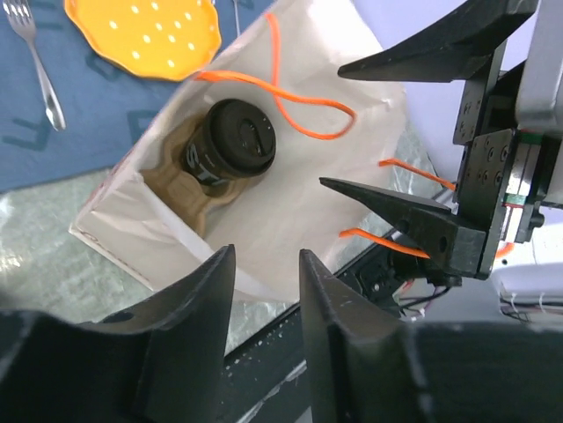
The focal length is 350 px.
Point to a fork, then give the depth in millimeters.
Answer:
[40,70], 381 millimeters

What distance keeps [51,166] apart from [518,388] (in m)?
0.44

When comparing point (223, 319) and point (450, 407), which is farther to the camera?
point (223, 319)

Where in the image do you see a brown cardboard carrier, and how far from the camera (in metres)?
(176, 181), 0.396 metres

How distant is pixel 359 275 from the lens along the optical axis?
1.840ft

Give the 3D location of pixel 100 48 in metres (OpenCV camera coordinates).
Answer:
(-0.219, -0.200, 0.415)

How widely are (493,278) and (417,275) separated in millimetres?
344

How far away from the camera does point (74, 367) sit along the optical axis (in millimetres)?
42

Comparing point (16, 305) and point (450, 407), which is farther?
point (16, 305)

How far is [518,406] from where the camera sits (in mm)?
29

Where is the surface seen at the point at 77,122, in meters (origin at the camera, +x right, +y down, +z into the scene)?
(-0.233, -0.105, 0.392)

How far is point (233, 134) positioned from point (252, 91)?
5.6 cm

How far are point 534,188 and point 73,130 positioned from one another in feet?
1.41

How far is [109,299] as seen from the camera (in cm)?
37.6

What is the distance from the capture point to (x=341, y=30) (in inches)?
10.72

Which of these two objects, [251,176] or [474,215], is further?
[251,176]

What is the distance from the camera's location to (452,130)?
725 millimetres

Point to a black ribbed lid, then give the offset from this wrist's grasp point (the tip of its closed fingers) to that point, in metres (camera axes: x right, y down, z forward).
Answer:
(233,145), offset (-0.041, -0.086, 0.197)

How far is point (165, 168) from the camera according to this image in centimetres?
39.6

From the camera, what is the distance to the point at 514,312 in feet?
2.48
